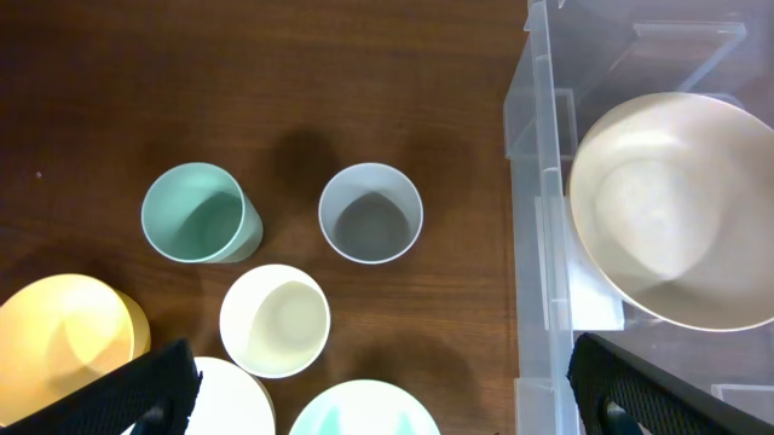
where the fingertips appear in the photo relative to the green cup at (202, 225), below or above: below
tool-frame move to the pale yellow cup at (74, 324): left by 0.280 metres; down by 0.166 metres; forward by 0.198 metres
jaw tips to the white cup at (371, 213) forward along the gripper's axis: 0.269 metres
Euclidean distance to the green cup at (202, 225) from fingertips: 0.318 metres
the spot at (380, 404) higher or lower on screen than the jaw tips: lower
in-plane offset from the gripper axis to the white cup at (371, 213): left by 0.015 metres; down by 0.089 metres
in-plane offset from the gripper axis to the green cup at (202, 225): left by 0.171 metres; down by 0.093 metres
